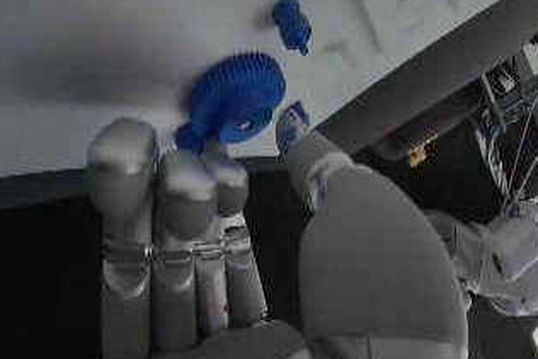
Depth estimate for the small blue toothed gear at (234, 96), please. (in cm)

Depth: 11.9 centimeters.

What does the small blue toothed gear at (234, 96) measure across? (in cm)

Roughly 5.7 centimeters.

